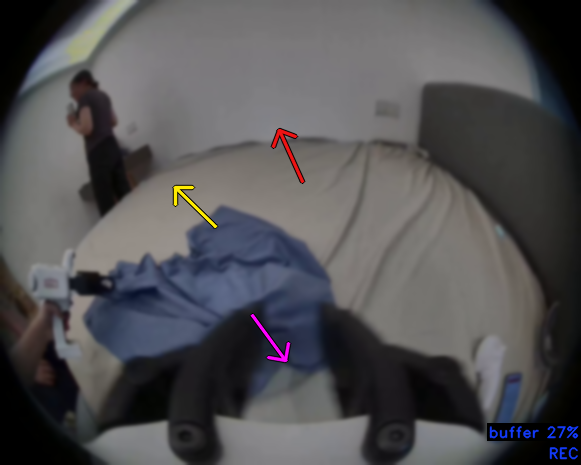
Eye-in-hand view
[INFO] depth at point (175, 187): 69 cm
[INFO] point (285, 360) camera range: 18 cm
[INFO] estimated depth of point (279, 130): 106 cm
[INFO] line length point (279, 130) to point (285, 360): 124 cm
